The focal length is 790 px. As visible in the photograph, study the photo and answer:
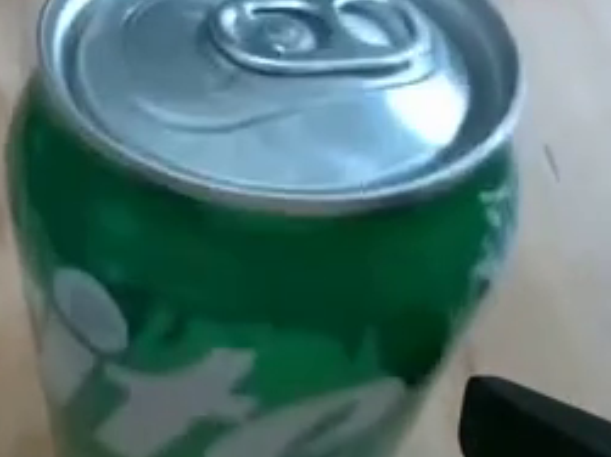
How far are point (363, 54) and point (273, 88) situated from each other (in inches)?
0.50

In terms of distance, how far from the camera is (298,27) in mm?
100

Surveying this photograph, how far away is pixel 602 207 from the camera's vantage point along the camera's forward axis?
0.27 metres

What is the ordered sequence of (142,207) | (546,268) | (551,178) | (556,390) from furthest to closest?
1. (551,178)
2. (546,268)
3. (556,390)
4. (142,207)

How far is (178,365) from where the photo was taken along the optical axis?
0.09m

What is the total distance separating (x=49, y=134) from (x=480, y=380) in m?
0.06

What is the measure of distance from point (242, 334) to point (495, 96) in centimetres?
4.1

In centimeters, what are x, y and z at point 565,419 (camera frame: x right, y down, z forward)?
(2.9, 2.2, 9.4)

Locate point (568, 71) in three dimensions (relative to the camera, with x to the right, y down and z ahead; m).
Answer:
(0.094, -0.057, 0.317)

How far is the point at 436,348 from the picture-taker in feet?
0.33

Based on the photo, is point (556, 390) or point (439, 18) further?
point (556, 390)

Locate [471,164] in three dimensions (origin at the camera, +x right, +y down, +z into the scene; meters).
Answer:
(0.017, -0.007, 0.091)

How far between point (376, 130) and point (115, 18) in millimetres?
34

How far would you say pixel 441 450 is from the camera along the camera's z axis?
0.20 m

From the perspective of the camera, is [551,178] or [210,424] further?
[551,178]

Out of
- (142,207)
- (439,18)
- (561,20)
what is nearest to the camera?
(142,207)

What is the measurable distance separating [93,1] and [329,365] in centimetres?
5.3

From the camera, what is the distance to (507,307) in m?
0.23

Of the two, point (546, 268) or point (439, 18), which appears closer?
point (439, 18)

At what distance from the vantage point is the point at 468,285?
0.10 metres

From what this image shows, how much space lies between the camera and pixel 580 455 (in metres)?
0.09

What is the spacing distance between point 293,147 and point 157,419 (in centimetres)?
3.9

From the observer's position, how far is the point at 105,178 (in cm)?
8.5
